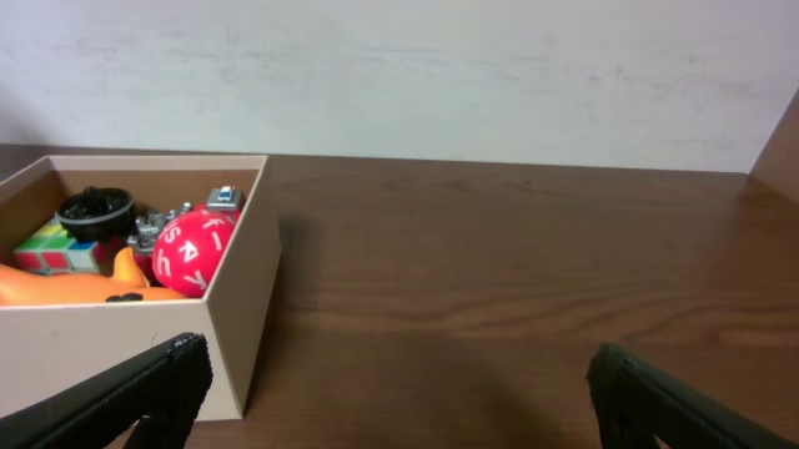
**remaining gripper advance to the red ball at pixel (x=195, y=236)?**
17.2cm

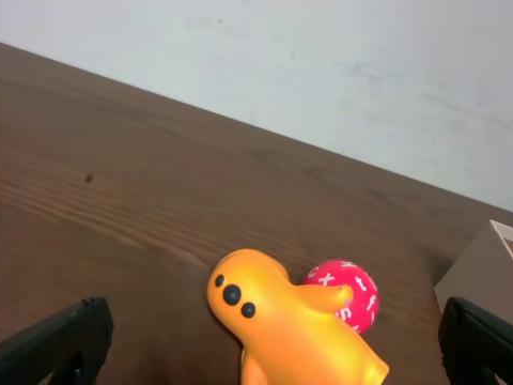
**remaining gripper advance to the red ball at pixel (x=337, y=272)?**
15.1cm

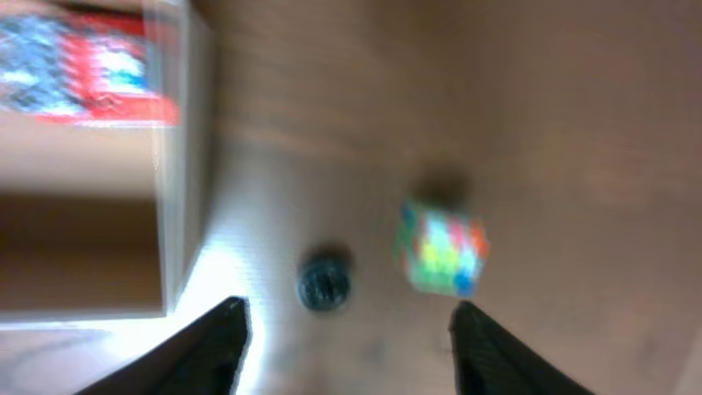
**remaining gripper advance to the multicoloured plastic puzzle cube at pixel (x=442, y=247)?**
17.8cm

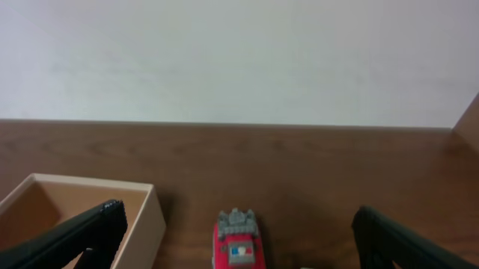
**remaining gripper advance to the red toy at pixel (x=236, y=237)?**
15.6cm

